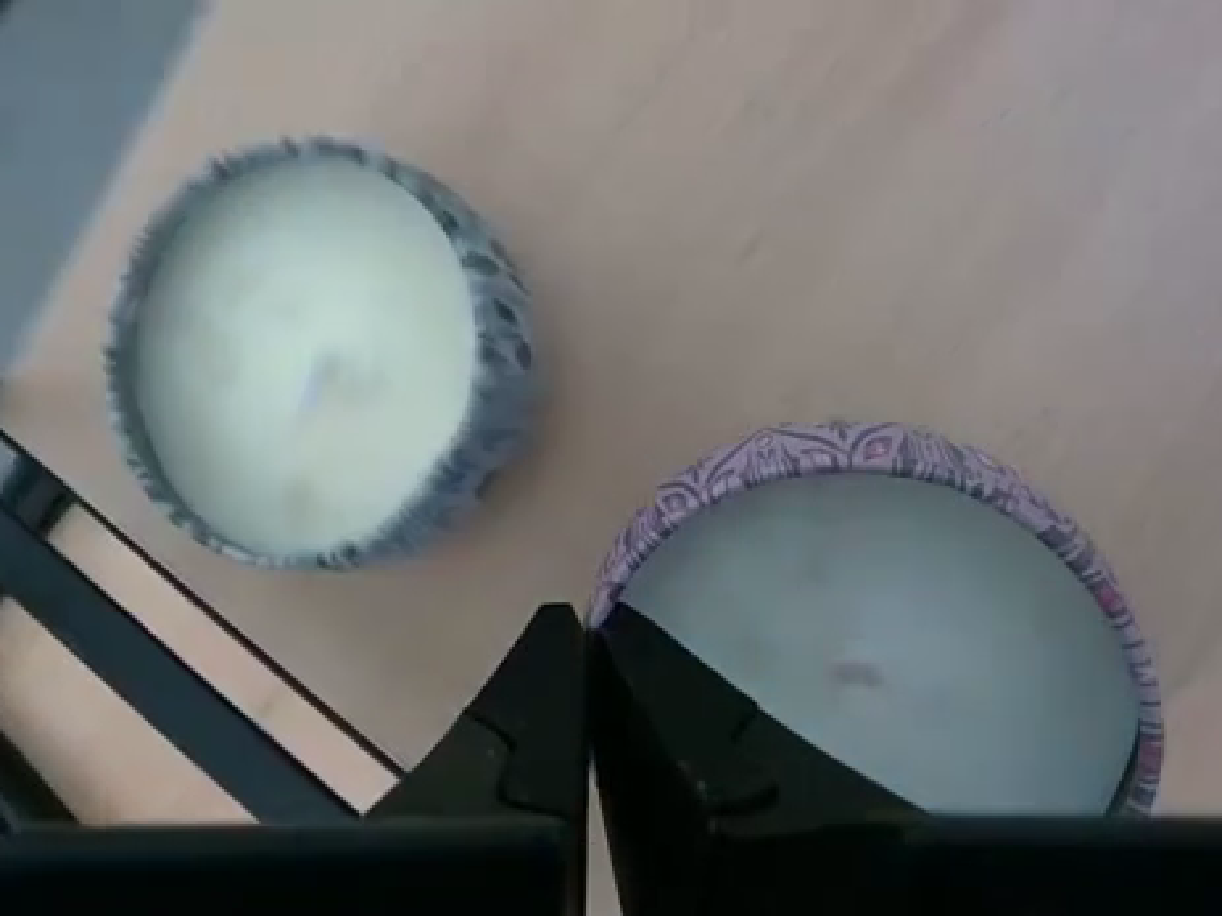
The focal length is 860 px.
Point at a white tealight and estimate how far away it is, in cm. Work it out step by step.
Location: (307, 312)
Edge pixels: (304, 162), (304, 553)
Size in the image = 553 - 162 = 391 px
Physical size ~ 5.2 cm
Depth = focal length * physical size / size in the image = 860 * 5.2 / 391 = 11.4 cm
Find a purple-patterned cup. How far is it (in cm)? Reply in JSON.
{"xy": [851, 558], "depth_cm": 11.5}
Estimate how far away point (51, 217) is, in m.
1.33
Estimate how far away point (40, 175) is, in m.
1.33
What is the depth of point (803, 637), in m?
0.12
